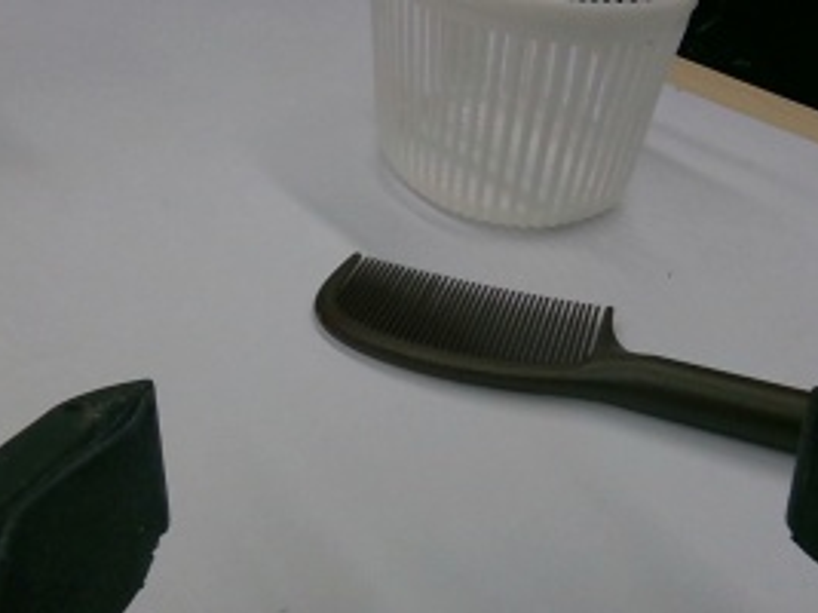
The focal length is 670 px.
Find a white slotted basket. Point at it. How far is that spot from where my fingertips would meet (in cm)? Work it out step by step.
Where the fingertips would meet: pixel (471, 405), depth ~ 11.2 cm
White slotted basket: pixel (516, 81), depth ~ 23.6 cm
Ahead = object depth - fingertip depth = 23.6 - 11.2 = 12.4 cm
Right of the fingertips ~ 2.6 cm
Down from the fingertips ~ -10.8 cm
Total distance = sqrt(ahead**2 + right**2 + down**2) = sqrt(12.4**2 + 2.6**2 + (-10.8)**2) = 16.6 cm
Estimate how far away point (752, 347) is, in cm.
24.2
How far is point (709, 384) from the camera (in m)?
0.207
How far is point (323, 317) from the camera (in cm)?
24.1
